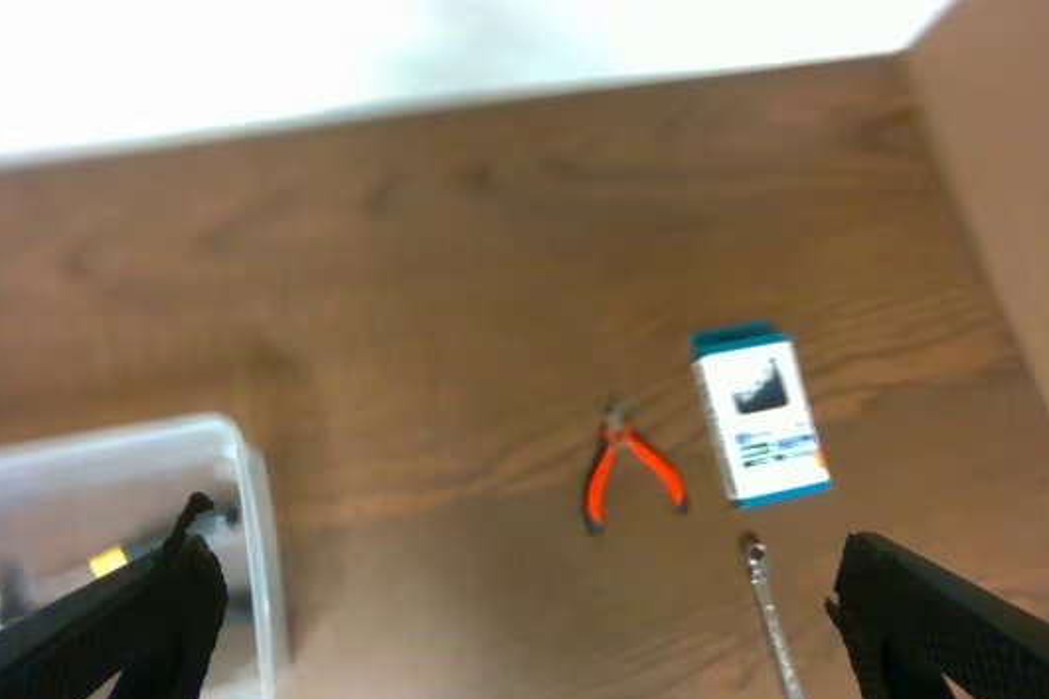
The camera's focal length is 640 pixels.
[INFO] real length of the small screwdriver box located at (x=755, y=403): 151 millimetres
[INFO] viewer distance to the wrench located at (x=755, y=551): 502 millimetres
[INFO] object width the small screwdriver box located at (x=755, y=403): 85 millimetres
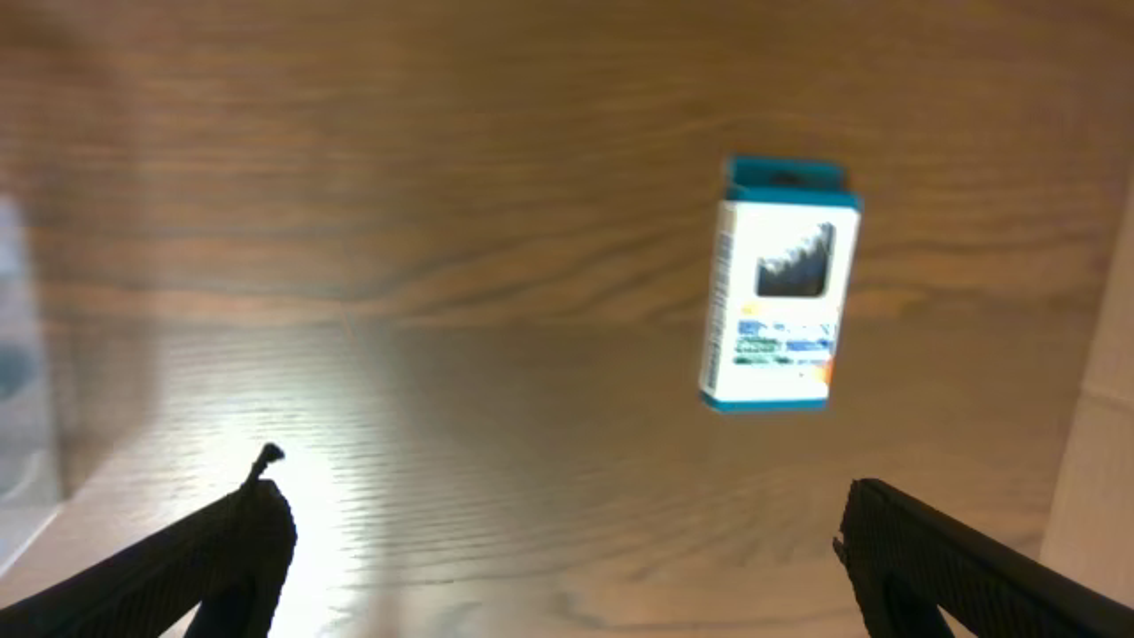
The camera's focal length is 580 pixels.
[INFO] real length of the box located at (x=789, y=210): 149 millimetres
[INFO] viewer distance to the box located at (x=789, y=210): 322 millimetres
[INFO] object width the box located at (x=789, y=210): 80 millimetres
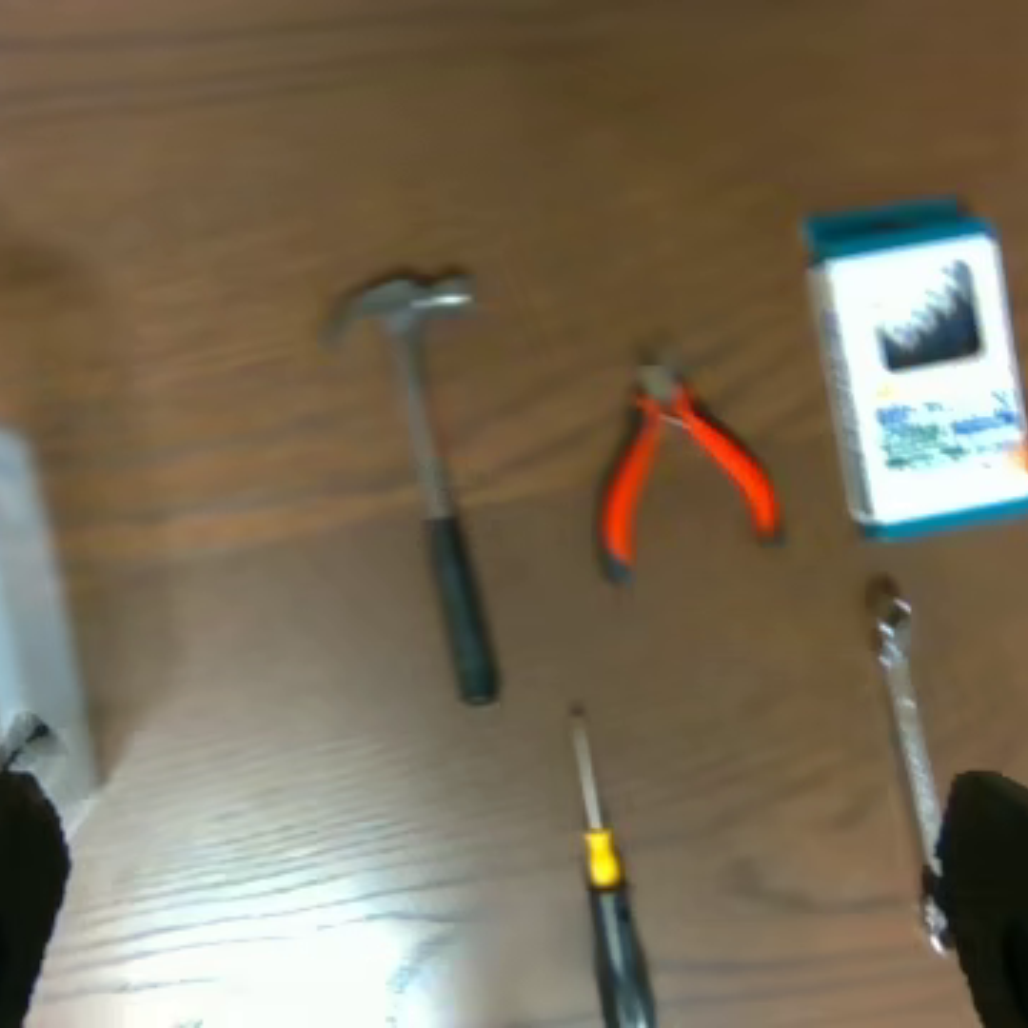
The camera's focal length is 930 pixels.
[INFO] viewer distance to the small screwdriver box located at (x=909, y=284): 401 millimetres
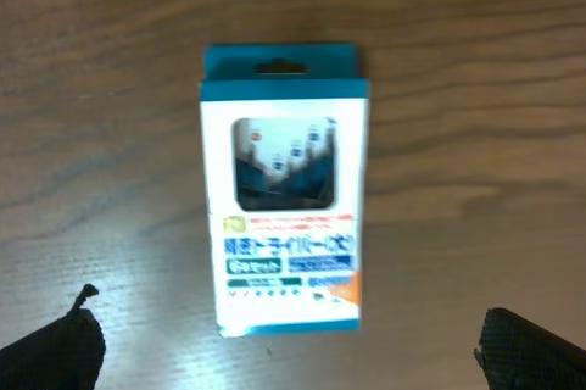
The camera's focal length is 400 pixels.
[INFO] viewer distance to the small screwdriver box located at (x=284, y=90): 180 millimetres
